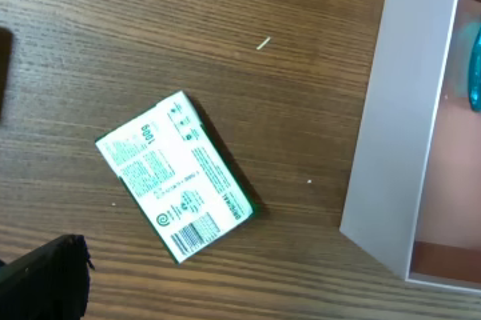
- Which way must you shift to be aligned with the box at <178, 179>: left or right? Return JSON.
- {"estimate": "left"}
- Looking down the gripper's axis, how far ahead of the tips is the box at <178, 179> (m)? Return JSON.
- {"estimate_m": 0.133}
